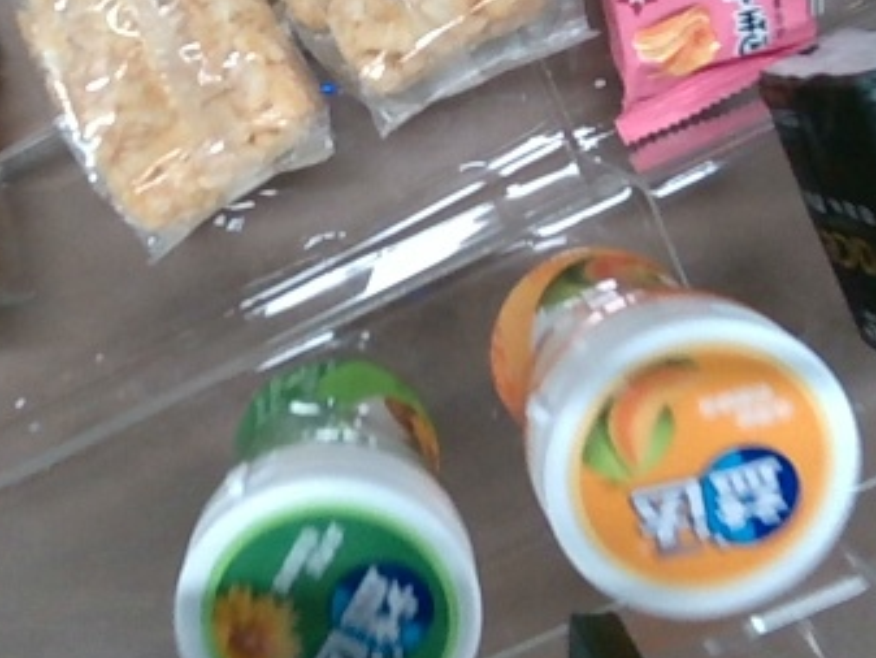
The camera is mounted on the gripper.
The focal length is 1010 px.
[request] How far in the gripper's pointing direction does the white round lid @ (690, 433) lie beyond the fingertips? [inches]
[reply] 0.6
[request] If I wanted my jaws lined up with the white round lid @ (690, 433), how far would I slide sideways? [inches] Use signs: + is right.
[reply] 2.6
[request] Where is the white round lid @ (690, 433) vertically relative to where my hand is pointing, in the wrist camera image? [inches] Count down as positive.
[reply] -1.0
